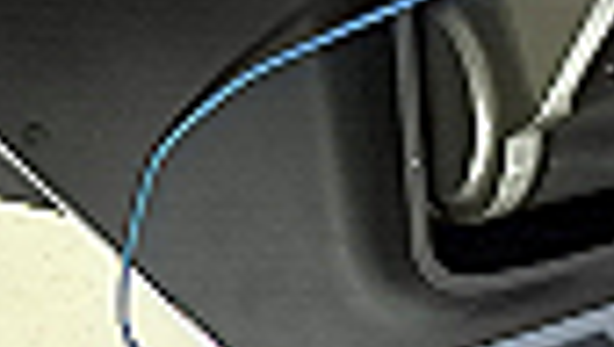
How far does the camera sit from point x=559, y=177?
~30.3 centimetres

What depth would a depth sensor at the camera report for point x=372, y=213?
~35.6 centimetres

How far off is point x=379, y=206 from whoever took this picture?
~35.3 centimetres

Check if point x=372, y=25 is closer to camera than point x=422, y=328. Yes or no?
Yes

